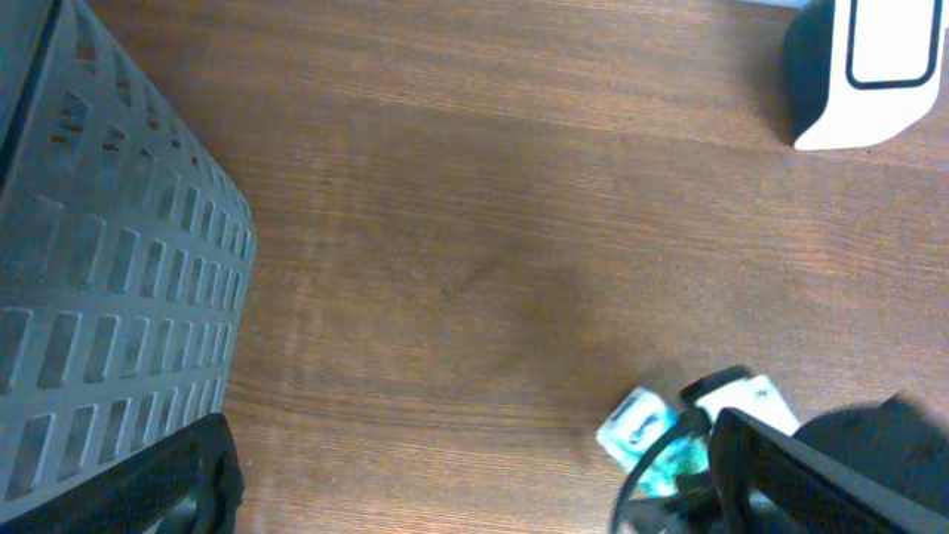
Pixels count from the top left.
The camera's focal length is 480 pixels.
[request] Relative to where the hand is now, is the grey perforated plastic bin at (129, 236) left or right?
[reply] Left
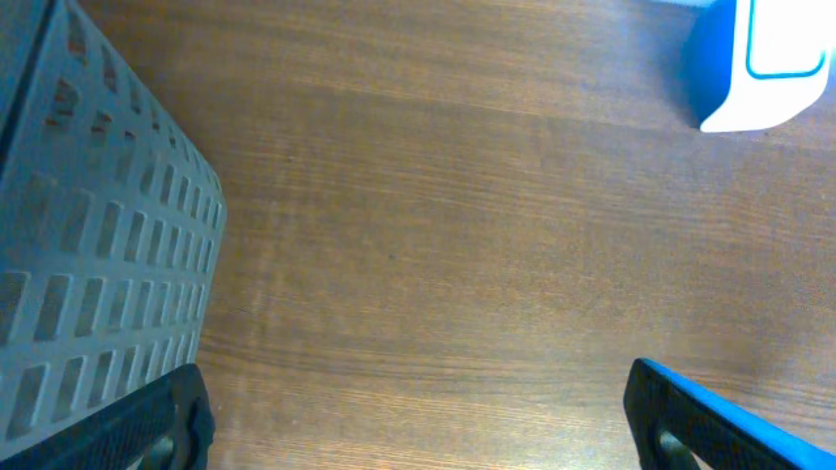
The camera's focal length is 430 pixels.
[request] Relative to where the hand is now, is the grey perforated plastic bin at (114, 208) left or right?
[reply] Left
